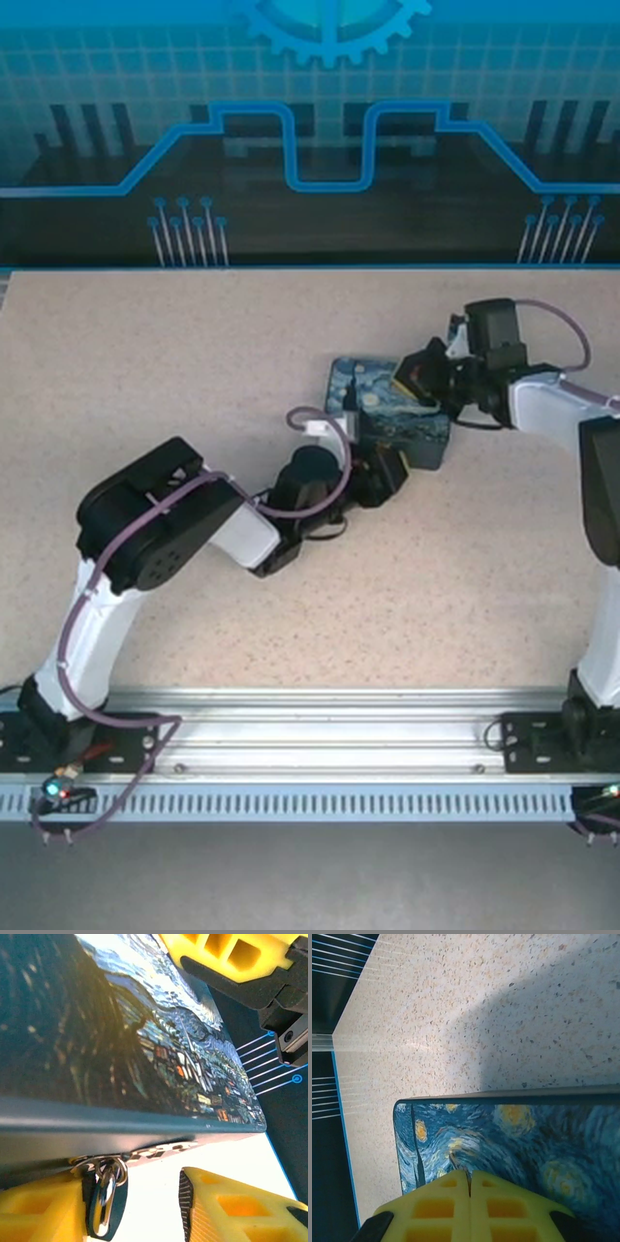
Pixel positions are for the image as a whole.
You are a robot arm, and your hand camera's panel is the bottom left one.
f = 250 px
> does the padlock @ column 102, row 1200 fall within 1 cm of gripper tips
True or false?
false
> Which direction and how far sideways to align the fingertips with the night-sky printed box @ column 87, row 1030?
Estimate: 1.3 cm to the left.
